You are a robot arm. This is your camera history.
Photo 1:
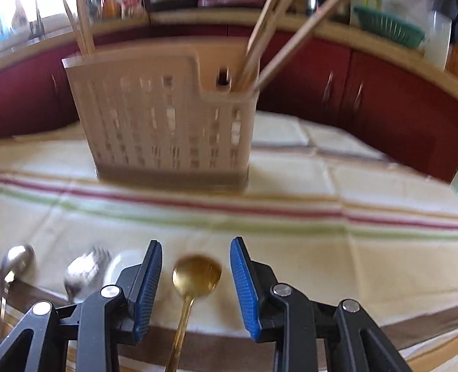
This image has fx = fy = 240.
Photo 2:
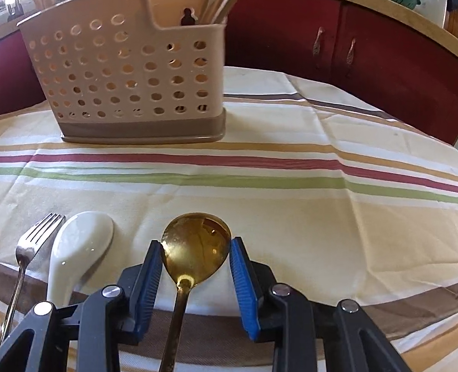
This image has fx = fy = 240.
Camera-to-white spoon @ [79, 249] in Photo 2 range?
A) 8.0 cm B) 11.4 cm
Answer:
B
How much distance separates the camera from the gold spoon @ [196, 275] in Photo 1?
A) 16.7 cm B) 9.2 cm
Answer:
A
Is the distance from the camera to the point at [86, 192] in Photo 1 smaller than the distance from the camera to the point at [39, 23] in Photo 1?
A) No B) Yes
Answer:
B
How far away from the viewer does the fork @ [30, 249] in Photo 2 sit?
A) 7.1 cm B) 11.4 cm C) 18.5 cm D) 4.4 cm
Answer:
B
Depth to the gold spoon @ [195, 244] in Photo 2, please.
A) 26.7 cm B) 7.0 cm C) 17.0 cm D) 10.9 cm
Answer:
D
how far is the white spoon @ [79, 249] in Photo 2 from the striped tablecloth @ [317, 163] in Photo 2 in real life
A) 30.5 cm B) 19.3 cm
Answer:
B
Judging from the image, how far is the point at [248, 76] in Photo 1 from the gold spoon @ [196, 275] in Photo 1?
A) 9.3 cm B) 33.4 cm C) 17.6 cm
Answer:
C
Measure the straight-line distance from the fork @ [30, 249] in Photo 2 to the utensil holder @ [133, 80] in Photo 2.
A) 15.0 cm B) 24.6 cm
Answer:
A
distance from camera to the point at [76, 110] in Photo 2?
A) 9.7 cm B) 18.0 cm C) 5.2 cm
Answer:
B
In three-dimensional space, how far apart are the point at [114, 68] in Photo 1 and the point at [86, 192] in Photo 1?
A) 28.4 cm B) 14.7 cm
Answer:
B
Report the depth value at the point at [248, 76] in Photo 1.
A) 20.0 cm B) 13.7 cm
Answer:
A
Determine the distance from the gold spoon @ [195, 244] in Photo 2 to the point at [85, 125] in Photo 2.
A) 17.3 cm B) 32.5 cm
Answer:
A
